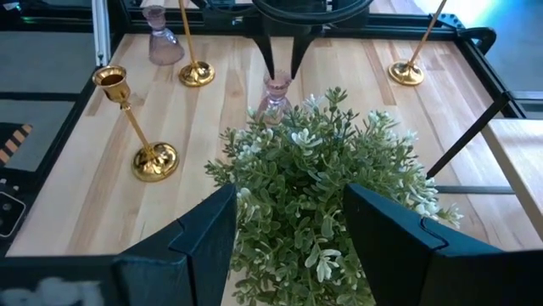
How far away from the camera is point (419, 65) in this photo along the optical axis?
55.1cm

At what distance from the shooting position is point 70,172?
15.24 inches

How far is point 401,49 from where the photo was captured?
579 mm

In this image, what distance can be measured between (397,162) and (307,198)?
57 millimetres

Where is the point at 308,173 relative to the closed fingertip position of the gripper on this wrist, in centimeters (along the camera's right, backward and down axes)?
(1.3, -6.0, -0.4)

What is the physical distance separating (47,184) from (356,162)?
417 mm

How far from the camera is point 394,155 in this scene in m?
0.164

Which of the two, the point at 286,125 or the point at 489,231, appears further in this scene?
the point at 489,231

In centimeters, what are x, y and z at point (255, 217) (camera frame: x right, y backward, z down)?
(-0.8, -16.0, 3.9)

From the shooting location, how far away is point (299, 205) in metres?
0.163

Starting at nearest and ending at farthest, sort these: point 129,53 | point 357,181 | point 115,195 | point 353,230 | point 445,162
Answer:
1. point 353,230
2. point 357,181
3. point 445,162
4. point 115,195
5. point 129,53

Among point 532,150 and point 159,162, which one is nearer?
point 532,150

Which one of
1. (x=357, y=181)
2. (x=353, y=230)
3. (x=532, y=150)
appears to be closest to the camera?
(x=353, y=230)

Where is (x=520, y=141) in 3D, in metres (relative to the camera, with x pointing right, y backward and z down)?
(0.235, -0.255, -0.008)

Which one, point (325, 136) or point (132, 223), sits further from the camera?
point (132, 223)

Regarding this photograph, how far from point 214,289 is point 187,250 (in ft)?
0.076

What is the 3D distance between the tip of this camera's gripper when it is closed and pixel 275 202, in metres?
0.061

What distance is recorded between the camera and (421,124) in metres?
0.459

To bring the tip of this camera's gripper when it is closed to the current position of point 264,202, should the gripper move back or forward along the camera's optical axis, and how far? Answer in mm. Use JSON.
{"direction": "forward", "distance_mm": 55}

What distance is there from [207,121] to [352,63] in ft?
1.017

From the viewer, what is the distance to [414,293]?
0.214ft

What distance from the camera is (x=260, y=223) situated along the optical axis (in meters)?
0.160

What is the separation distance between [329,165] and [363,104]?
13.90 inches

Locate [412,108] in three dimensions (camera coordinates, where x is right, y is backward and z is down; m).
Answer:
(0.251, -0.479, -0.073)

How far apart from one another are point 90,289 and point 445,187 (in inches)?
17.76

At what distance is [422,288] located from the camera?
6.2cm

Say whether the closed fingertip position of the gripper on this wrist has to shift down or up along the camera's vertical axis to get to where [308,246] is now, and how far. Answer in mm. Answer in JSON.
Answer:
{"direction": "down", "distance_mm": 37}
